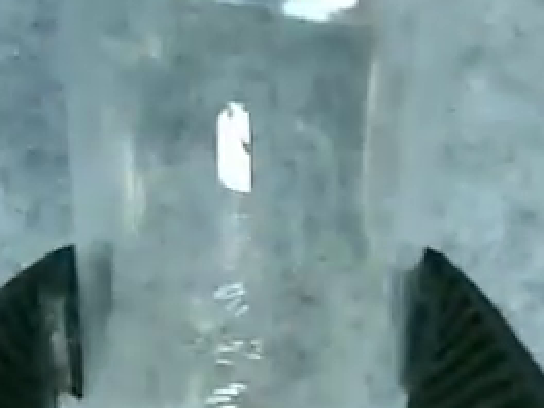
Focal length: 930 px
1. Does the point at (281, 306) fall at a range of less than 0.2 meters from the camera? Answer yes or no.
yes
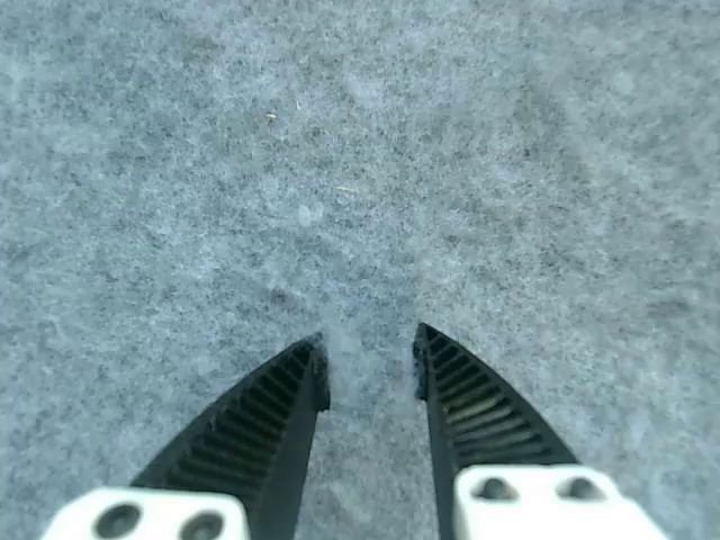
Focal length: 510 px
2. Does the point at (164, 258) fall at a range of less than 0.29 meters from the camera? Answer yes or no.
yes
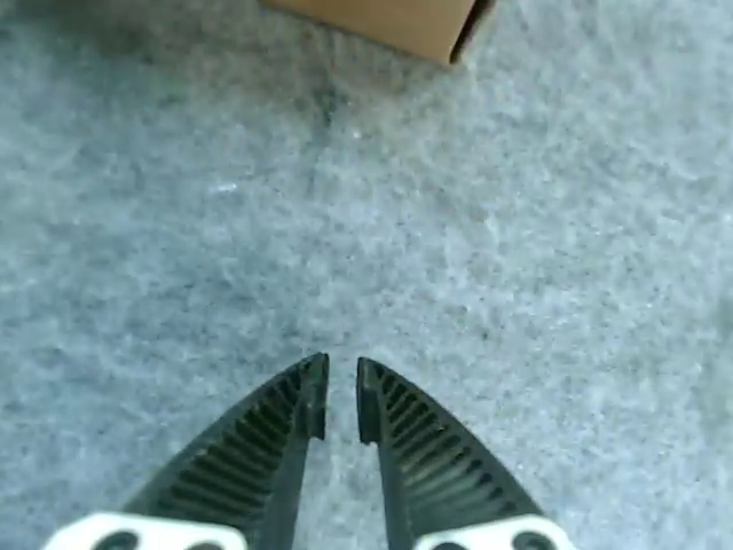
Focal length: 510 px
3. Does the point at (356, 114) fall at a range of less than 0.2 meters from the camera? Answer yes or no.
yes
